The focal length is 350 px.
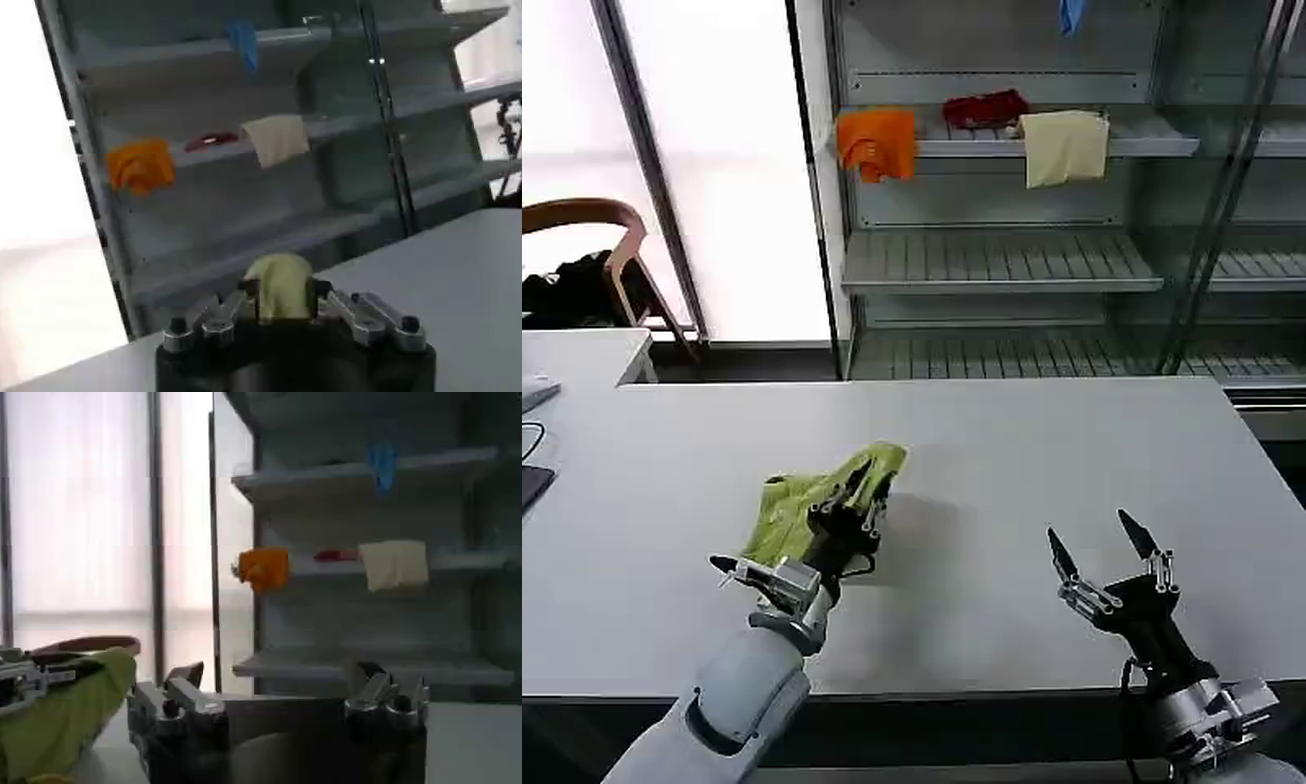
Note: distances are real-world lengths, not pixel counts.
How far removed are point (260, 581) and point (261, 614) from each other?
42.6 cm

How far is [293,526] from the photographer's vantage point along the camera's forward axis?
1.644 m

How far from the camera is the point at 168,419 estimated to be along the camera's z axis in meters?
2.072

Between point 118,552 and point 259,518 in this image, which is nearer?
point 259,518

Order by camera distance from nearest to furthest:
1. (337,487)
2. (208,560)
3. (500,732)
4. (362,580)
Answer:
(500,732) < (337,487) < (362,580) < (208,560)

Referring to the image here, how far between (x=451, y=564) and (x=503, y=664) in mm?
389

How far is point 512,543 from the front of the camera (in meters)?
1.047

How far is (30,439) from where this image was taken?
93.90 inches

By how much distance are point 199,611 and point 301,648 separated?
2.332ft

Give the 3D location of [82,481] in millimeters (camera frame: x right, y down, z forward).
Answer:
(-1140, -681, 2266)

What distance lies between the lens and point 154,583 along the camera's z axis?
82.13 inches

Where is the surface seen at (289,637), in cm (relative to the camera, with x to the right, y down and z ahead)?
(13.2, 22.7, 161.5)

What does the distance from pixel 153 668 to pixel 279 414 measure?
5.020 feet

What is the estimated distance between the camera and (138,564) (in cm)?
214.9

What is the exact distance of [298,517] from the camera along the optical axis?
1.636 m

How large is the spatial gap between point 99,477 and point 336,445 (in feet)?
4.905

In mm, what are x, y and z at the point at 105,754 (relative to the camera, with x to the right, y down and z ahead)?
(-206, 220, 463)

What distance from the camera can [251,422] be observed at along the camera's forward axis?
1608 millimetres

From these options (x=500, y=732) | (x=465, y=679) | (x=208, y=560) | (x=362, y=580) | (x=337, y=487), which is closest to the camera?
(x=500, y=732)

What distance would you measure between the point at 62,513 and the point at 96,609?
679 mm

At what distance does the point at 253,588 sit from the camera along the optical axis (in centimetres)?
128.2

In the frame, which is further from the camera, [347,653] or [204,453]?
[204,453]

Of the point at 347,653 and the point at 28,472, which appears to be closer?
the point at 347,653
